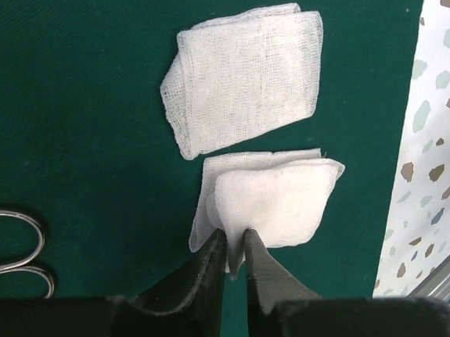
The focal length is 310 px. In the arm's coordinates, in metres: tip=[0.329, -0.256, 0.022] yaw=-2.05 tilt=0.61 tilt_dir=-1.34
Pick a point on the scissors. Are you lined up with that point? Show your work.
Scissors: at (19, 266)
Where the gripper would land if lowered straight down: (236, 232)
Error right in the image ≈ -0.086 m
Error up in the image ≈ 0.011 m (measured parallel to the ground, though from here the point appears below the landing spot)
Image right, in the arm's axes = (cos(yaw), sin(yaw)) = (cos(-2.05), sin(-2.05)) = (-0.461, -0.887)
Image up, in the arm's axes = (-sin(yaw), cos(yaw)) = (0.887, -0.461)
Move = error right × image right + error up × image up = -0.086 × (-0.461, -0.887) + 0.011 × (0.887, -0.461) = (0.049, 0.071) m
Goal = tip + move = (0.329, -0.256) + (0.049, 0.071) = (0.378, -0.185) m
Length of the move = √(0.049² + 0.071²) = 0.086 m
Lined up (within 0.02 m)? 0.086 ≥ 0.02, so no
